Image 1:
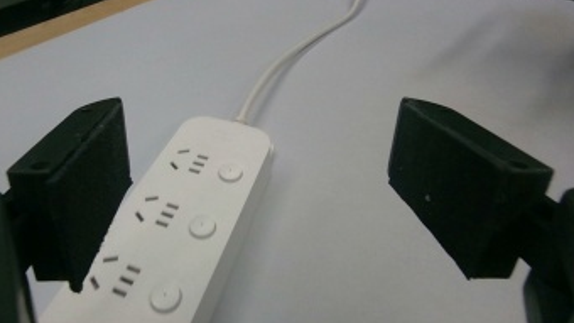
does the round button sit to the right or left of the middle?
Left.
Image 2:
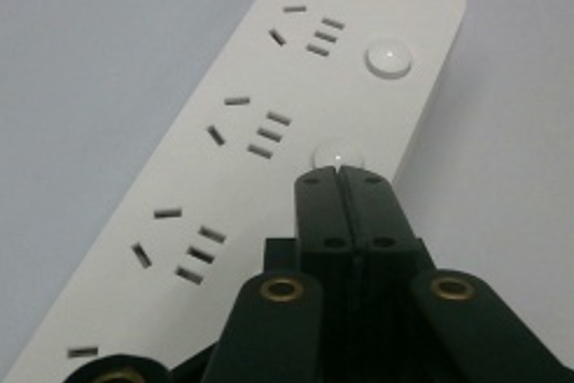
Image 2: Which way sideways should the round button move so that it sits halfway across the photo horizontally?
Left.
